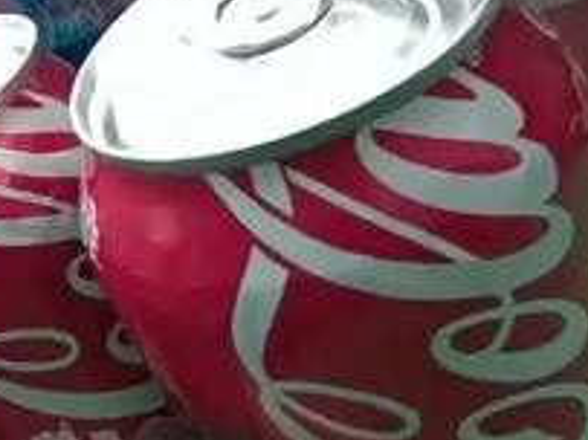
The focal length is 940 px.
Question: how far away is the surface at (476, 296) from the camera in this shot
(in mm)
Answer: 102 mm, roughly.

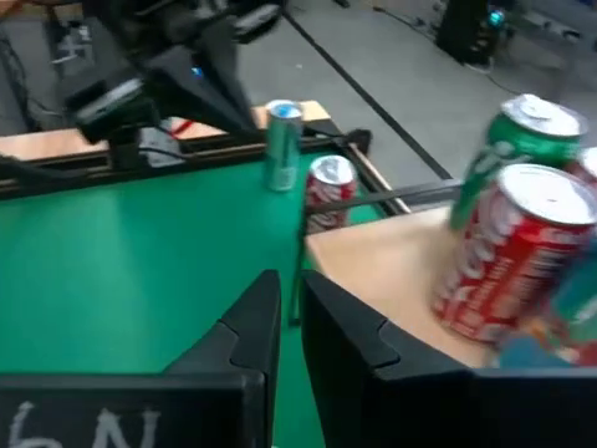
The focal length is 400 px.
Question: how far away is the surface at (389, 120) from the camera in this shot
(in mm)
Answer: 2476 mm, roughly.

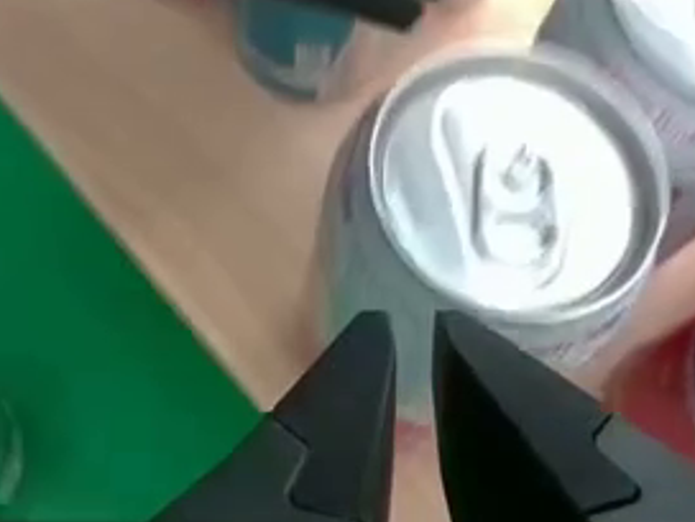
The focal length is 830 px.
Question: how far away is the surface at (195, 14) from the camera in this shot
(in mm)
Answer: 292 mm, roughly.

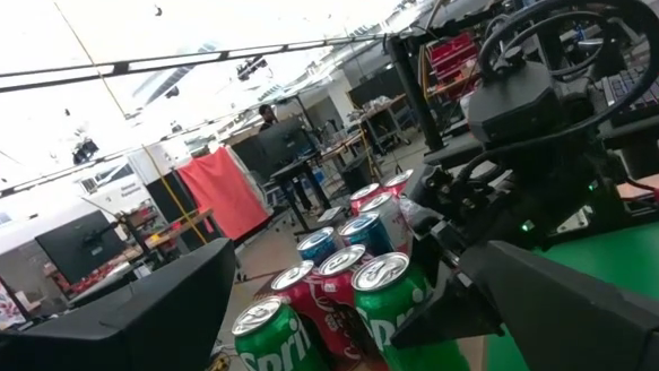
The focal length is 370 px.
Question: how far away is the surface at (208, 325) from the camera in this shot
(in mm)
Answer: 87 mm, roughly.

